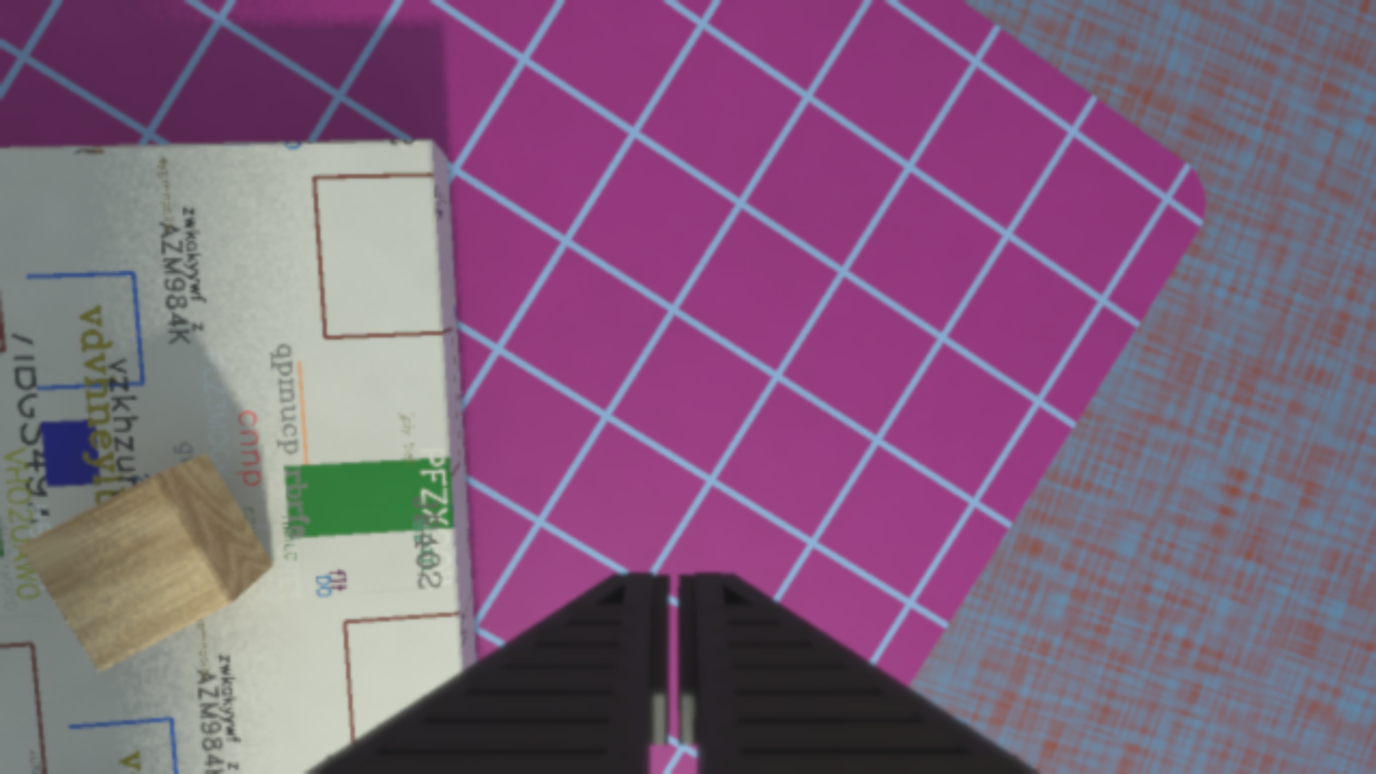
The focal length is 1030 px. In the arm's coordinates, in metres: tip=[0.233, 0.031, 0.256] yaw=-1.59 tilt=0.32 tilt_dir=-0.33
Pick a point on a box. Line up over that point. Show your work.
Box: pixel (291, 403)
Spot straight below the gripper: (612, 423)
Error right in the image ≈ -0.085 m
Error up in the image ≈ 0.010 m
Image right, in the arm's axes = (cos(yaw), sin(yaw)) = (cos(-1.59), sin(-1.59)) = (-0.019, -1.000)
Image up, in the arm's axes = (-sin(yaw), cos(yaw)) = (1.000, -0.019)
Move = error right × image right + error up × image up = -0.085 × (-0.019, -1.000) + 0.010 × (1.000, -0.019) = (0.012, 0.085) m
Target = tip + move = (0.233, 0.031) + (0.012, 0.085) = (0.245, 0.116) m
Length of the move = √(0.012² + 0.085²) = 0.086 m
Lined up before moving (within 0.02 m)? 0.086 ≥ 0.02, so no
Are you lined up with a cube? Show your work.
Cube: pixel (149, 560)
Spot straight below the gripper: (612, 423)
Error right in the image ≈ -0.109 m
Error up in the image ≈ -0.022 m
Image right, in the arm's axes = (cos(yaw), sin(yaw)) = (cos(-1.59), sin(-1.59)) = (-0.019, -1.000)
Image up, in the arm's axes = (-sin(yaw), cos(yaw)) = (1.000, -0.019)
Move = error right × image right + error up × image up = -0.109 × (-0.019, -1.000) + (-0.022) × (1.000, -0.019) = (-0.020, 0.109) m
Target = tip + move = (0.233, 0.031) + (-0.020, 0.109) = (0.213, 0.140) m
Length of the move = √((-0.020)² + 0.109²) = 0.111 m
Lined up (within 0.02 m)? 0.111 ≥ 0.02, so no
